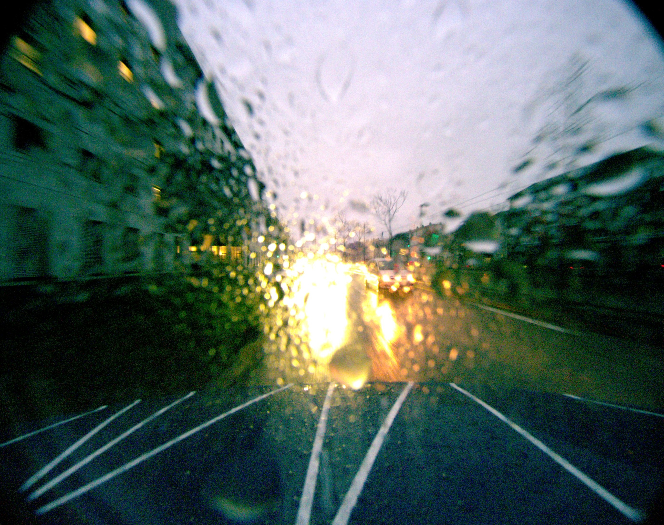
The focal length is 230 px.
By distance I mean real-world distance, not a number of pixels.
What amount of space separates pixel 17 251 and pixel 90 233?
10.6ft

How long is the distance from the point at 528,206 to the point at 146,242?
58.1 meters

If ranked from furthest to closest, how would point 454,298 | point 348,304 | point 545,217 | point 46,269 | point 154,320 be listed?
point 545,217 → point 46,269 → point 454,298 → point 348,304 → point 154,320

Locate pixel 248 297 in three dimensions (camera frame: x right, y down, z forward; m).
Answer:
(-3.65, 1.41, 10.07)

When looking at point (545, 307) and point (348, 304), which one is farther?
point (348, 304)

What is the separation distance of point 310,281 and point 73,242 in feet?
39.6

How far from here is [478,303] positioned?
26.0 feet

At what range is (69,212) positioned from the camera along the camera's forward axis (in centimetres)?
1096

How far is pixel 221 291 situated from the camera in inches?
404

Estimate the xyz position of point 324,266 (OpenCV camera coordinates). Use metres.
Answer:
(-0.58, 0.13, 16.14)

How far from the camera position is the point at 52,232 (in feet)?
33.6

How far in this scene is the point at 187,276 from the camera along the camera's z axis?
17.0 metres

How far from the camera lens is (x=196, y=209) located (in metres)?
7.27

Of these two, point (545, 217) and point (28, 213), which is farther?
point (545, 217)

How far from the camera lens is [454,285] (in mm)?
10363

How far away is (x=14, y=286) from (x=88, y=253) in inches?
140

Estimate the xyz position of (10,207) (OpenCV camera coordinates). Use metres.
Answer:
(-12.19, -2.18, 8.82)

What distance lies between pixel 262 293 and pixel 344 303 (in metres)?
4.85

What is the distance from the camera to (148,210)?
16.4 metres

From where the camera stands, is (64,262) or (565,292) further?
(64,262)

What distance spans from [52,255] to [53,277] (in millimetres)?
995

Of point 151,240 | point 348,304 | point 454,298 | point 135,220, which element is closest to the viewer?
point 348,304

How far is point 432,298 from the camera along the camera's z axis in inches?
365
